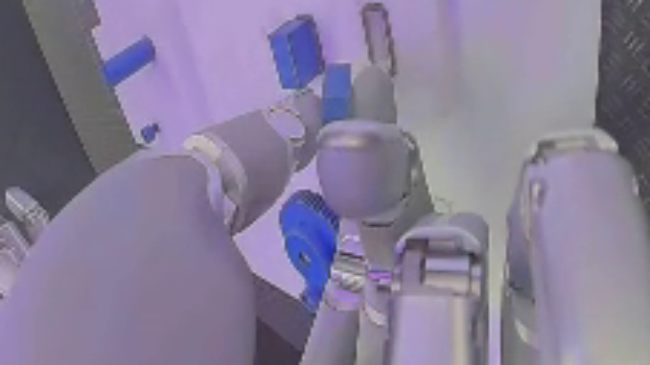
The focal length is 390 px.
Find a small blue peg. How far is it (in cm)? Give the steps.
Location: (306, 245)
Opposite edges: (309, 191), (309, 308)
Size in the image = 308 − 191 = 117 px
Physical size ≈ 7.4 cm
Distance = focal length × physical size ÷ size in the image = 390 × 7.4 ÷ 117 = 24.7 cm
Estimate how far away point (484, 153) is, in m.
0.14
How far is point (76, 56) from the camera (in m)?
0.46
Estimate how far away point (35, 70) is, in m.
0.98
